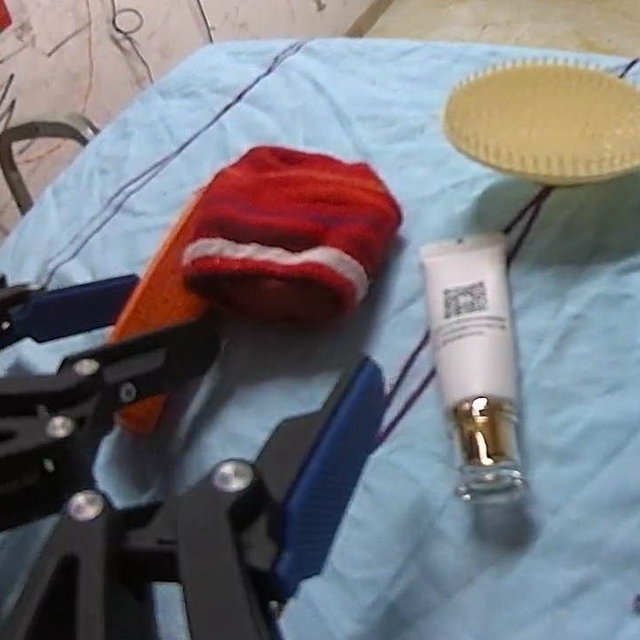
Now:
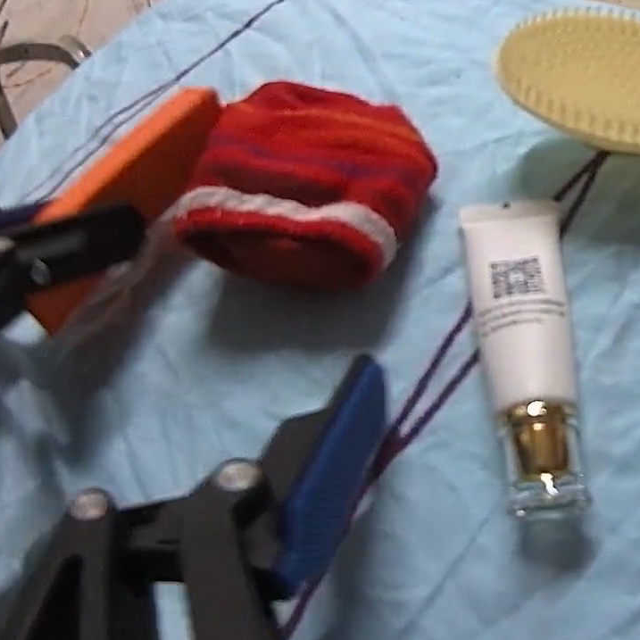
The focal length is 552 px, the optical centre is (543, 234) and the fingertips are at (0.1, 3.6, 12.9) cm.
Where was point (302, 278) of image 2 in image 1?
[290, 313]
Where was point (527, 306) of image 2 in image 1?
[472, 322]
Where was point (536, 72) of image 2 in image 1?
[476, 122]
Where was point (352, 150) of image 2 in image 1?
[327, 203]
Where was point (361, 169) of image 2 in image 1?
[335, 218]
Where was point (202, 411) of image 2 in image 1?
[208, 432]
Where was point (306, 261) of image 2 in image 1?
[292, 299]
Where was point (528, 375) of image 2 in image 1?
[472, 379]
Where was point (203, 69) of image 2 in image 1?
[201, 140]
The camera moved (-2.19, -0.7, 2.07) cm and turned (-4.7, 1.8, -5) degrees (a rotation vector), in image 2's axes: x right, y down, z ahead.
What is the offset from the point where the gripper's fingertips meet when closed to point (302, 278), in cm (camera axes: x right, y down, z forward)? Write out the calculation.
Match in image 1: (290, 313)
Lens distortion: too large to triangulate
Depth ≈ 13.4 cm
Right of the camera ≈ -6.3 cm
Down from the camera ≈ 1.1 cm
From the fingertips = (right, down, depth) - fingertips = (-6.3, 1.1, 13.4) - (0.1, 3.6, 12.9) = (-6.4, -2.5, 0.5) cm
If I closed now, would that point be between the fingertips? no
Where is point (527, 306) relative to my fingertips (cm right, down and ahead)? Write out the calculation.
Match in image 1: (472, 322)
Lens distortion: small
Without the rotation = (472, 322) rotated by (4.7, -1.8, 5) degrees = (450, 269)
Disparity in x = 450 - 527 = -77 px
Pixels from centre = 450 - 543 = -93 px
Depth = (focal length · move right - pixels from centre · move ahead) / disparity = (552 · (-2.19) - (-93) · 2.07) / (-77) = (-1208.88 - (-192.51)) / (-77) = -1016.37 / (-77) = 13.2 cm
Right of the camera = (x - centre x) · depth / focal length = (527 - 543) · 13.2 / 552 = -0.4 cm
Down from the camera = (y - centre y) · depth / focal length = (306 - 234) · 13.2 / 552 = 1.7 cm
From the fingertips = (right, down, depth) - fingertips = (-0.4, 1.7, 13.2) - (0.1, 3.6, 12.9) = (-0.5, -1.9, 0.3) cm
If I closed now, would that point be between the fingertips? maybe
